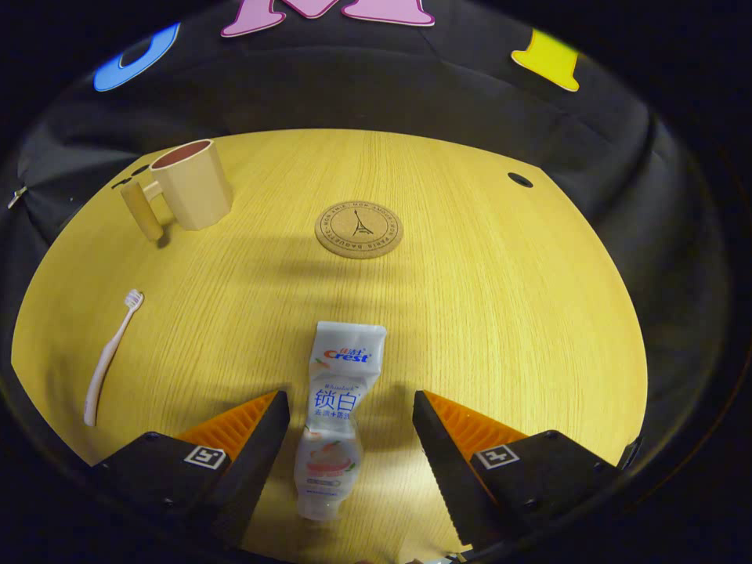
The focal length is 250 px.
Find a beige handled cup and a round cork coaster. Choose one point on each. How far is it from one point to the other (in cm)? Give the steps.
Beige handled cup: at (189, 182), depth ~ 20.3 cm
Round cork coaster: at (357, 228), depth ~ 26.0 cm
Offset across the image ~ 18.3 cm
Depth offset = 26.0 - 20.3 = 5.7 cm
Total distance = sqrt(offset across the image**2 + depth offset**2) = sqrt(18.3**2 + 5.7**2) = 19.2 cm
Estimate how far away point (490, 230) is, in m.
0.271
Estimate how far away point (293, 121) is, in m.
0.423
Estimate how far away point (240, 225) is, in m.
0.266
